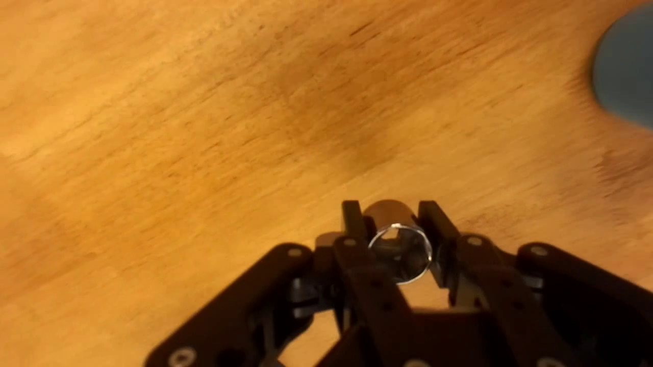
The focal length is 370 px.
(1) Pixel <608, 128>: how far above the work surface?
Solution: 0 cm
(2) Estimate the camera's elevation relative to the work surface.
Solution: 20 cm
